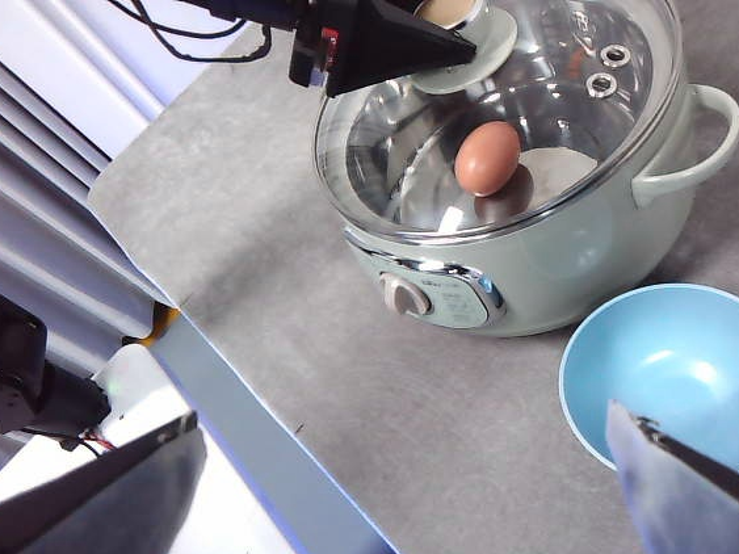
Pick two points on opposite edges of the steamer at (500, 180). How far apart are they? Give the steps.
True size ≈ 21.8 cm
Opposite edges: (363, 264), (684, 68)
Apparent size = sqrt((684 - 363)^2 + (264 - 68)^2) = 376 px
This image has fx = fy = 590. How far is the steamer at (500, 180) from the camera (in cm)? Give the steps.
Distance = focal length * true size / apparent size = 590 * 21.8 / 376 = 34.2 cm
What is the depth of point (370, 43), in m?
0.339
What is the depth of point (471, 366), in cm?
44.0
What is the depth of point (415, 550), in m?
0.390
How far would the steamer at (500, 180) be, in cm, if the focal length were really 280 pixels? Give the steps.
Distance = focal length * true size / apparent size = 280 * 21.8 / 376 = 16.2 cm
